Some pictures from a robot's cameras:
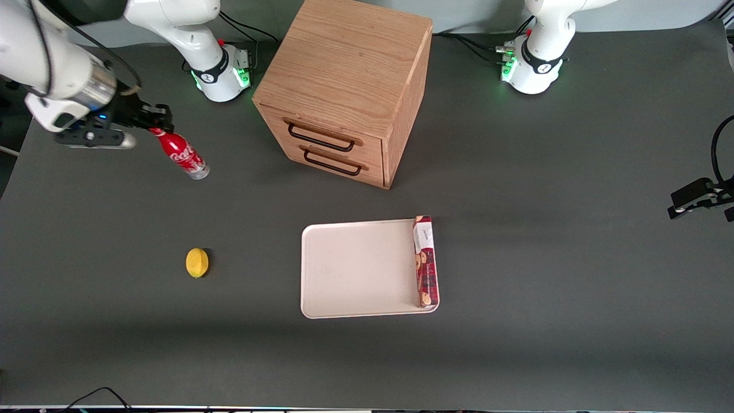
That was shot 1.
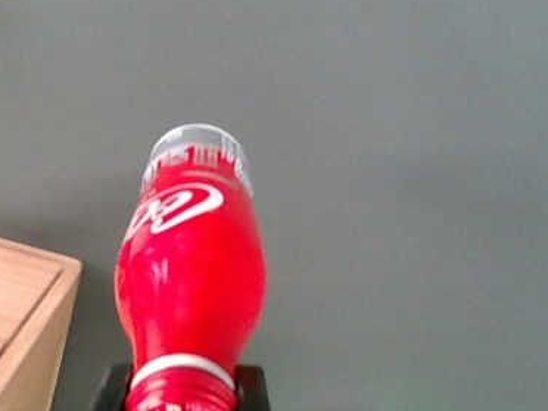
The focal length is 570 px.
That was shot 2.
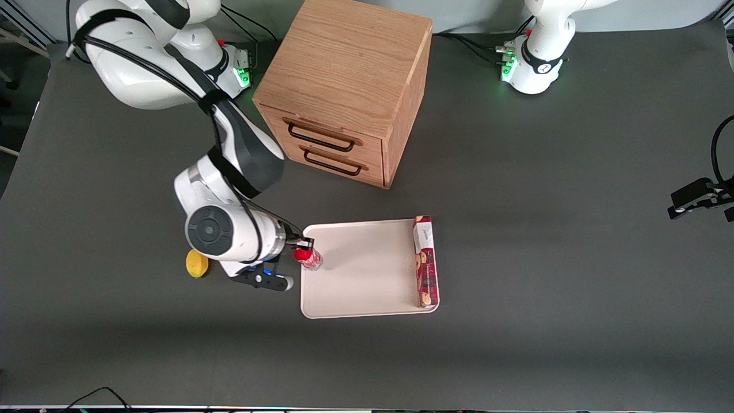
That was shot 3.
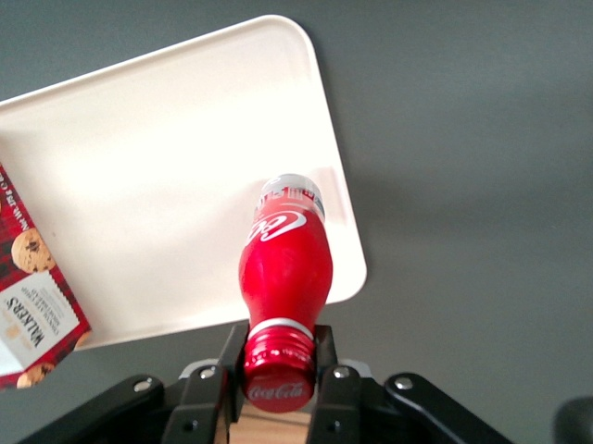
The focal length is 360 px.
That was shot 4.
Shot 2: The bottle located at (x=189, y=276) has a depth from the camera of 15.4 cm.
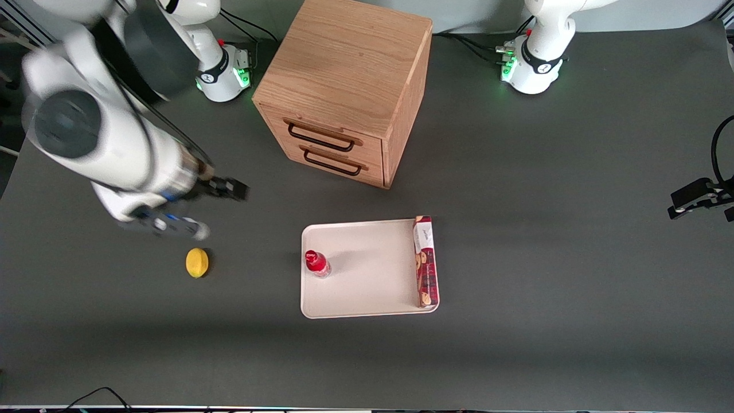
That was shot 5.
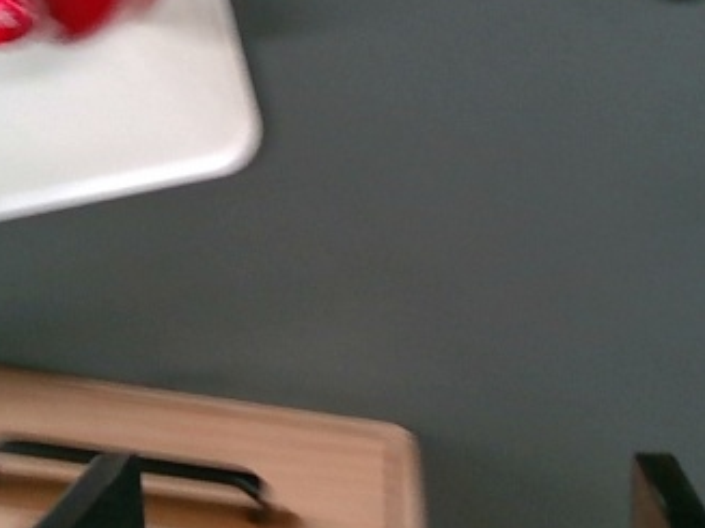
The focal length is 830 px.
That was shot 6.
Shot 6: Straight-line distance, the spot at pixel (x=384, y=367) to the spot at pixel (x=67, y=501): 49.2 cm.
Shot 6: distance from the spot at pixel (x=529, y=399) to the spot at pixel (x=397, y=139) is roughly 22.5 cm
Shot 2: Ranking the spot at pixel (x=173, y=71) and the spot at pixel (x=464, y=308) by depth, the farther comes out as the spot at pixel (x=464, y=308).
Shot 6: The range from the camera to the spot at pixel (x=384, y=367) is 61.6 cm.
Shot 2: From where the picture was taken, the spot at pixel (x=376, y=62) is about 52.7 cm away.
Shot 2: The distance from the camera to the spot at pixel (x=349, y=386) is 63.2 cm.
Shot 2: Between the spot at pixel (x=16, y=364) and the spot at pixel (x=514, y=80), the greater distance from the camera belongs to the spot at pixel (x=514, y=80).
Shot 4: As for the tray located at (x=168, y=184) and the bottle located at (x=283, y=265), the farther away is the tray.
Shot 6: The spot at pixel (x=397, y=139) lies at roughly 55.0 cm from the camera.
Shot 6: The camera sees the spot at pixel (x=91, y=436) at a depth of 57.0 cm.
